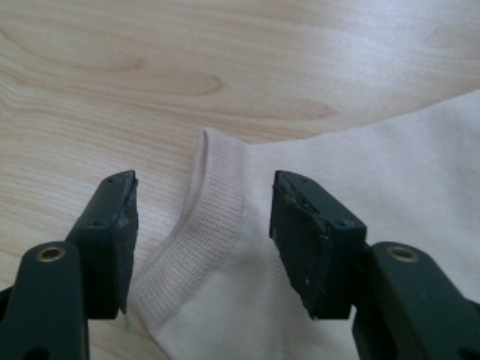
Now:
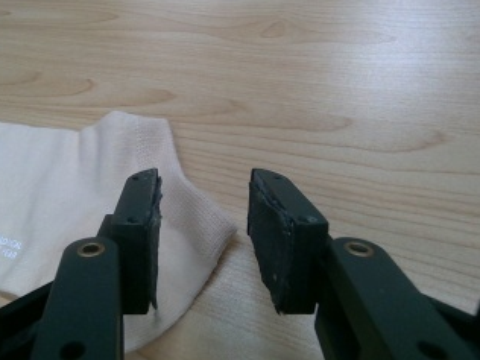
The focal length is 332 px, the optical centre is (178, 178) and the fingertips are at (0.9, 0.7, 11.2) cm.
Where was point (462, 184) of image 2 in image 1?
out of view
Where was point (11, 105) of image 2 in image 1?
[113, 100]
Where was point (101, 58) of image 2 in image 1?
[223, 49]
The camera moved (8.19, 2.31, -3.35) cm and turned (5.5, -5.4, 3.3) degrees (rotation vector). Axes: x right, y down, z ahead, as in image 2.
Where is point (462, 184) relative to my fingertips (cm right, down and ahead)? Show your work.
Same point in image 1: out of view, so can't triangulate
Depth ≈ 11.8 cm
Right of the camera = (x - centre x) · depth / focal length = (462 - 178) · 11.8 / 332 = 10.1 cm
Down from the camera = (y - centre y) · depth / focal length = (184 - 178) · 11.8 / 332 = 0.2 cm
Offset = (right, down, depth) - fingertips = (10.1, 0.2, 11.8) - (0.9, 0.7, 11.2) = (9.2, -0.5, 0.6) cm
If I closed now, would that point be between the fingertips? no
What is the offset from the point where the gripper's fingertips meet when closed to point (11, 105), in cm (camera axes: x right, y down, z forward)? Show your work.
Same point in image 1: (113, 100)
Lens distortion: small
Corrected for the turn = (113, 100) rotated by (-5.5, 5.4, -3.3) degrees = (142, 137)
Parallax in x = 142 - 11 = 131 px
Pixels from centre = 142 - 178 = -36 px
Depth = (focal length · move right - pixels from centre · move ahead) / parallax = (332 · 8.19 - (-36) · (-3.35)) / 131 = (2719.08 - 120.6) / 131 = 2598.48 / 131 = 19.8 cm
Right of the camera = (x - centre x) · depth / focal length = (11 - 178) · 19.8 / 332 = -10.0 cm
Down from the camera = (y - centre y) · depth / focal length = (105 - 178) · 19.8 / 332 = -4.4 cm
Offset = (right, down, depth) - fingertips = (-10.0, -4.4, 19.8) - (0.9, 0.7, 11.2) = (-10.9, -5.1, 8.6) cm
If I closed now, would that point be between the fingertips? no
